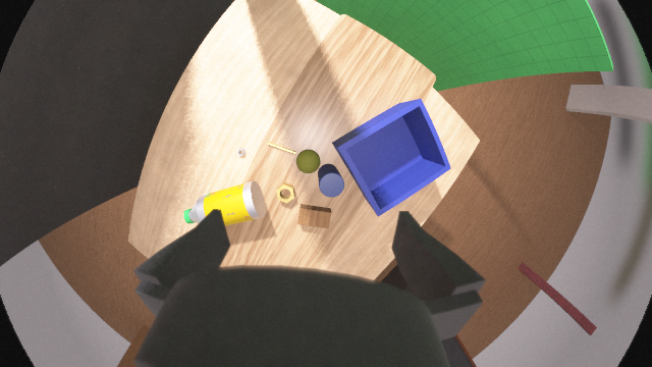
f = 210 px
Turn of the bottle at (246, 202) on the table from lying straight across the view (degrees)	13
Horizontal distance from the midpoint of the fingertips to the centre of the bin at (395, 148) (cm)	14
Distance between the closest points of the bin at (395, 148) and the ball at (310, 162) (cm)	3
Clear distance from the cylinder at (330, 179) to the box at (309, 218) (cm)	5
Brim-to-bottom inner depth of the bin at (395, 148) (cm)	8
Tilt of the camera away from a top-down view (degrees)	16
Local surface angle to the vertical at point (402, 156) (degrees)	90
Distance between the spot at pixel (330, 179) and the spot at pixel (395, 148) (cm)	16
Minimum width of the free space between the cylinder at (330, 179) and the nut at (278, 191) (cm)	5
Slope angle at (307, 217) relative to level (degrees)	0
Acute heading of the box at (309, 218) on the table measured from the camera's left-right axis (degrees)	10
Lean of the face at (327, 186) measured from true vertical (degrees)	90
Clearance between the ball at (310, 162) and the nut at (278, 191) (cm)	4
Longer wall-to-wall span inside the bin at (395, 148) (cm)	13
